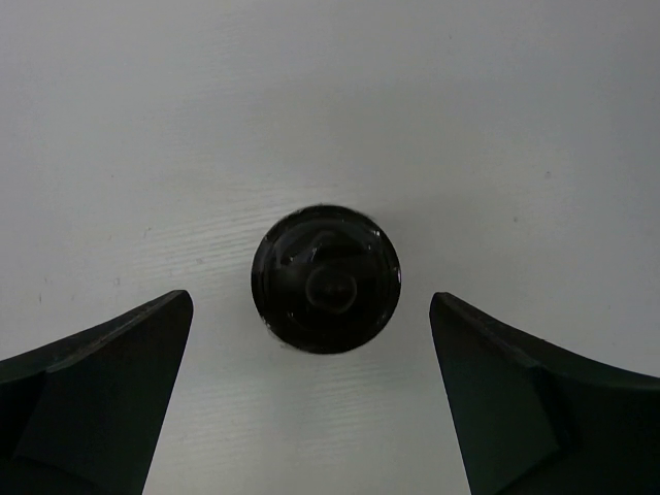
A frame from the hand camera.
Tell me the distance from the viewpoint to the point at column 281, row 374.
I'd say 0.271 metres.
Tell me the distance from the viewpoint to the point at column 158, row 176.
I'd say 0.266 metres.
Tell me the distance from the viewpoint to the point at column 63, row 415.
I'd say 0.076 metres.
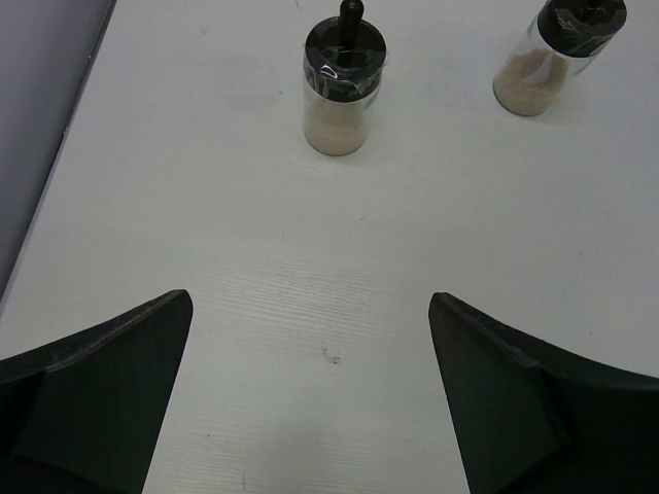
Tell me the distance from the viewpoint to the point at column 211, row 128.
I'd say 0.390 metres.
Tell me the distance from the viewpoint to the point at column 101, row 82.
I'd say 0.397 metres.
Tell me the distance from the viewpoint to the point at column 542, row 121.
I'd say 0.412 metres.
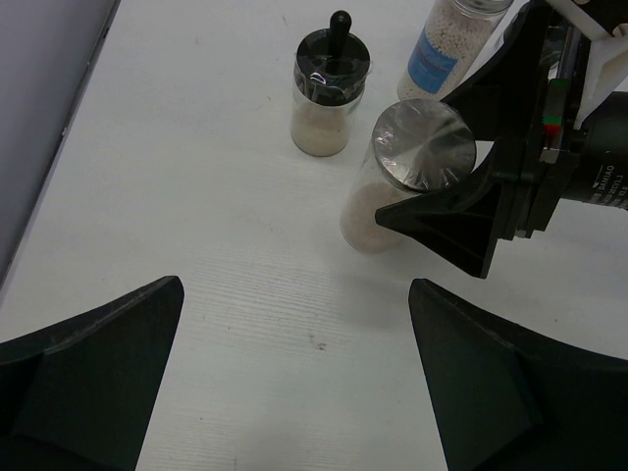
Tell me the distance from the viewpoint to the point at column 133, row 78.
I'd say 0.411 metres.
Tell me the distance from the viewpoint to the point at column 326, row 430.
I'd say 0.322 metres.
Tell me the distance from the viewpoint to the point at column 533, row 255.
I'd say 0.386 metres.
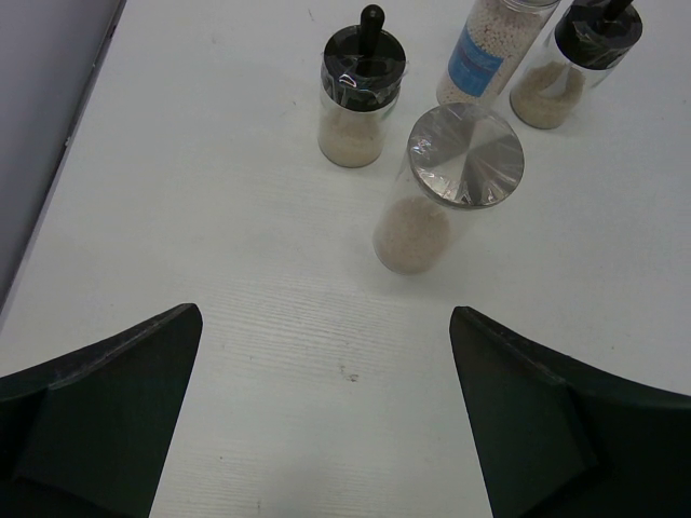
Tell me the distance from the viewpoint to the point at column 341, row 214.
I'd say 0.382 metres.
Tell me the distance from the viewpoint to the point at column 592, row 94.
I'd say 0.446 metres.
Tell me the distance from the viewpoint to the point at column 190, row 331.
I'd say 0.139 metres.
